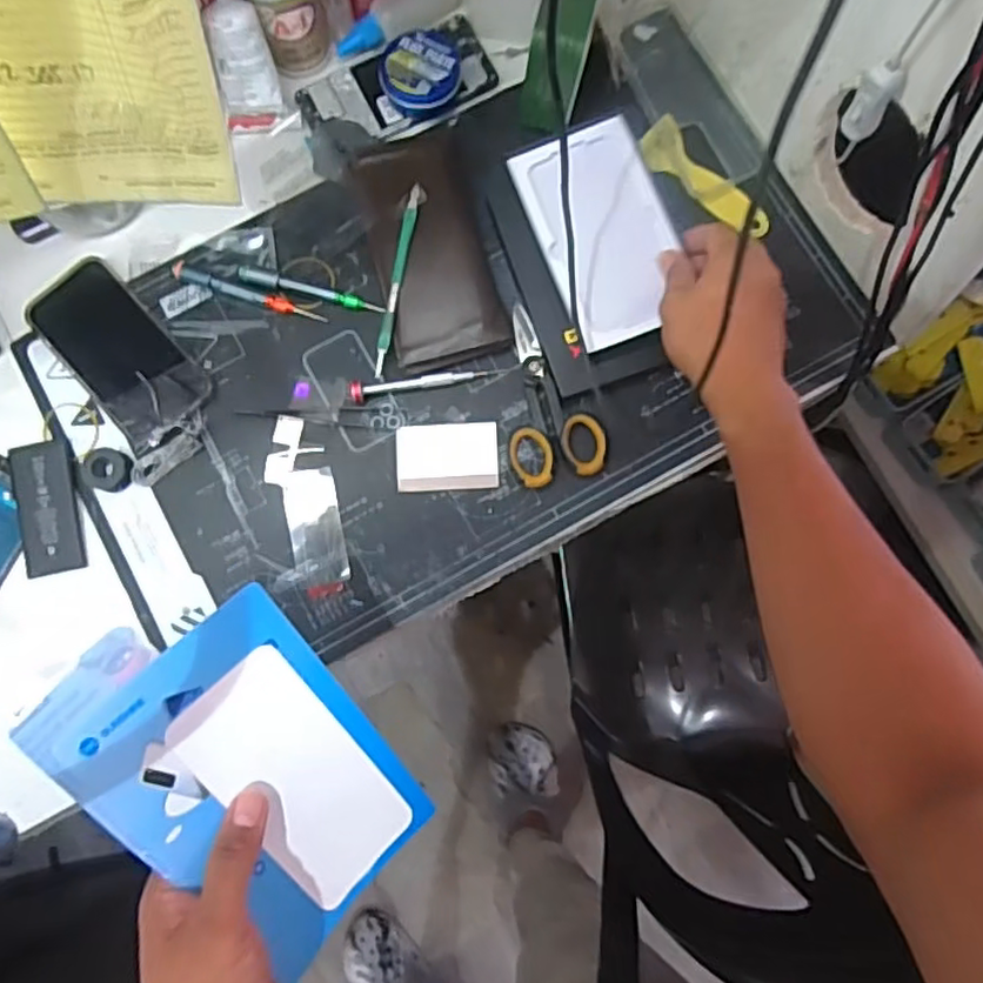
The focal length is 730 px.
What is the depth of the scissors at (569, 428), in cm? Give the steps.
Opposite edges: (527, 315), (523, 487)
Physical size across the line of sight ≈ 12.9 cm
Apparent size = √((527 − 523)² + (487 − 315)²) = 172 px
Depth = focal length × physical size / apparent size = 730 × 12.9 / 172 = 54.8 cm
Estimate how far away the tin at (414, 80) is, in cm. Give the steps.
Opposite edges: (420, 29), (420, 120)
Physical size across the line of sight ≈ 7.2 cm
Apparent size = 120 − 29 = 91 px
Depth = focal length × physical size / apparent size = 730 × 7.2 / 91 = 57.8 cm
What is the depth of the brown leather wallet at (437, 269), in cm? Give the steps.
Opposite edges: (399, 142), (458, 360)
Physical size across the line of sight ≈ 17.2 cm
Apparent size = √((458 − 399)² + (360 − 142)²) = 226 px
Depth = focal length × physical size / apparent size = 730 × 17.2 / 226 = 55.6 cm
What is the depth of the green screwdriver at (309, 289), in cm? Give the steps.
Opposite edges: (236, 272), (384, 309)
Physical size across the line of sight ≈ 11.8 cm
Apparent size = √((384 − 236)² + (309 − 272)²) = 153 px
Depth = focal length × physical size / apparent size = 730 × 11.8 / 153 = 56.3 cm
